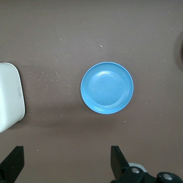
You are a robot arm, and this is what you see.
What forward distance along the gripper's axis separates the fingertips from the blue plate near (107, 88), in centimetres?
41 cm
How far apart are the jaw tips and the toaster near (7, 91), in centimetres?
36 cm
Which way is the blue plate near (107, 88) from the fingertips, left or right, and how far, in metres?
right: 0.13 m
